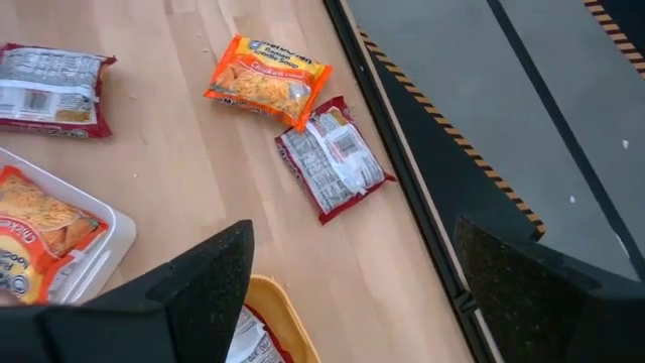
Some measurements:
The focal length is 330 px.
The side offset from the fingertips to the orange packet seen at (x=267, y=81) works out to 8.2 centimeters to the left.
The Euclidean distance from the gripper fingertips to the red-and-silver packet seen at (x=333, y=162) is 31.9 centimeters.
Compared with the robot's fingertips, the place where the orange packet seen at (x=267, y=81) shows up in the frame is higher.
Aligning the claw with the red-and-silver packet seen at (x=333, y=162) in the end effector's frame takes 0.4 centimeters to the right and 7.3 centimeters down.
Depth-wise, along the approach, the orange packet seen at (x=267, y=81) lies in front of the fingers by 35.5 centimeters.
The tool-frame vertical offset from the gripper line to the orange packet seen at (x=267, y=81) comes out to 2.6 centimeters up.
